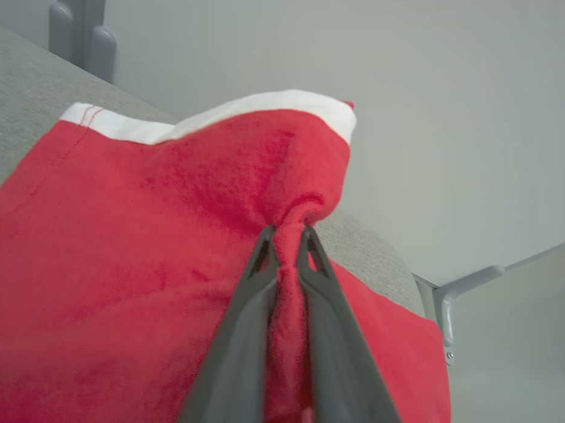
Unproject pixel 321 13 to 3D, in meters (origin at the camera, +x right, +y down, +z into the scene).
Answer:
(0.052, -0.267, 0.400)

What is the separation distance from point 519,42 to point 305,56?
0.285 metres

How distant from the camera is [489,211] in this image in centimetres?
59.3

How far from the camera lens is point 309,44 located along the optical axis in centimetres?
43.2

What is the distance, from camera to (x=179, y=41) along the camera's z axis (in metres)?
0.457

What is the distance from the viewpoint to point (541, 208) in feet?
1.855

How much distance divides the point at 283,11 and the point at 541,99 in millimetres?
399

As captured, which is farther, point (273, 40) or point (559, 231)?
point (559, 231)

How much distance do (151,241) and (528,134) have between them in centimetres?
58.5

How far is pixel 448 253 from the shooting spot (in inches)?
28.05

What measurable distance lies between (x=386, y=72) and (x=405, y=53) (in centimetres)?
3.4

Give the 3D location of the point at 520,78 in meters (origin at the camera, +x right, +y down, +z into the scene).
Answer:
(0.339, -0.190, 0.422)

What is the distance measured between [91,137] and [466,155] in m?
0.561

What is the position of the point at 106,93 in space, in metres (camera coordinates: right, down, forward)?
(-0.146, -0.098, 0.244)

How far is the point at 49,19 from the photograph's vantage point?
44.9 centimetres

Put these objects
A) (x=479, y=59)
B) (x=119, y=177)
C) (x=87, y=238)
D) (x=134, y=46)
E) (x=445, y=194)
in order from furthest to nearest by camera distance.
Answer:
(x=445, y=194)
(x=134, y=46)
(x=479, y=59)
(x=119, y=177)
(x=87, y=238)

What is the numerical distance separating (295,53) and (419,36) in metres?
0.170

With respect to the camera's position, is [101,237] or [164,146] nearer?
[101,237]

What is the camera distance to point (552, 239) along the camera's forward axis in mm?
618

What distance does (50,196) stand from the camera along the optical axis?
0.152 meters

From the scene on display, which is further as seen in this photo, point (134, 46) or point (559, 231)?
point (559, 231)

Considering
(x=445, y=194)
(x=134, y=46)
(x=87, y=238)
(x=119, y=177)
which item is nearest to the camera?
(x=87, y=238)

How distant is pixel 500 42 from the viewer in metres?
0.393
